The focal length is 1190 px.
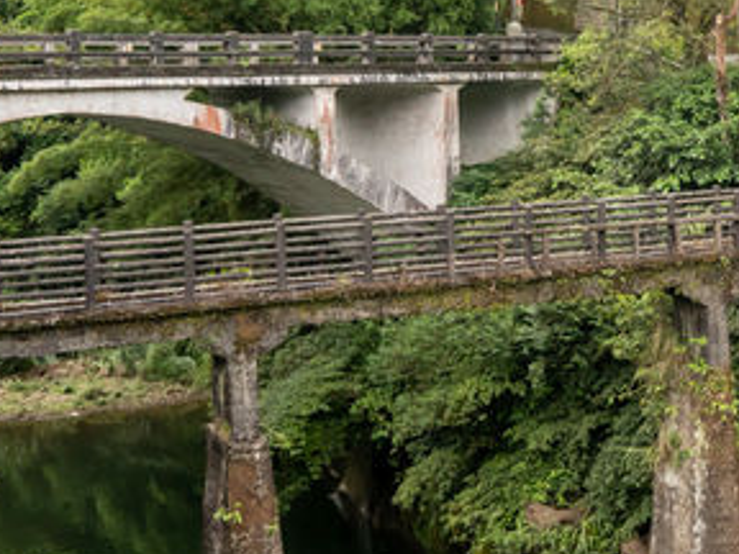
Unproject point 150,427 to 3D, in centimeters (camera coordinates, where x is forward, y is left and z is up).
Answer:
(3556, 621, -425)

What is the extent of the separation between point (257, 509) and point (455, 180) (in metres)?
15.0

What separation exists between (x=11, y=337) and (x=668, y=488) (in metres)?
10.5

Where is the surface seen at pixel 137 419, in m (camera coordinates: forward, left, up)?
(36.15, 6.68, -4.09)

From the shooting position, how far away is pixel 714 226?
19267 mm

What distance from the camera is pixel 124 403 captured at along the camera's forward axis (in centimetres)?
3710

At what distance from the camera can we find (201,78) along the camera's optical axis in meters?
25.2

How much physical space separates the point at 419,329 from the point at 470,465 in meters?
2.86

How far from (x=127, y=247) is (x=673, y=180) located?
13.1 m

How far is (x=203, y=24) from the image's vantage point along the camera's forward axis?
104ft

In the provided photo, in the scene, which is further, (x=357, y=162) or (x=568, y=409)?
(x=357, y=162)

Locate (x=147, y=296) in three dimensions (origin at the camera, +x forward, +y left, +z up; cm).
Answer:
(1654, 296, -24)

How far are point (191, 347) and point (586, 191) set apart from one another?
15.9 meters

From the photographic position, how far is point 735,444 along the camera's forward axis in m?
19.2

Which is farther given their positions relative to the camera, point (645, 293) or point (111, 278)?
point (645, 293)

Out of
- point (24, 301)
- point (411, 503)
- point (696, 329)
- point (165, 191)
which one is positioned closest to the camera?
point (24, 301)

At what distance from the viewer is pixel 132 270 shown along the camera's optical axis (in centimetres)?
1658

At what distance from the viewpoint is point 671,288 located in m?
19.0

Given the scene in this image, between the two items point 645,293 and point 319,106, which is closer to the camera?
point 645,293

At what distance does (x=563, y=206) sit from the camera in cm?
1886

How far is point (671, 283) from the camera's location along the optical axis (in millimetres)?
18852

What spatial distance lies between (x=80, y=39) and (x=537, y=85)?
43.0 ft

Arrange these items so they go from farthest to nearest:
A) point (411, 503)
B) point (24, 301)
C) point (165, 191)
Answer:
point (165, 191) > point (411, 503) > point (24, 301)
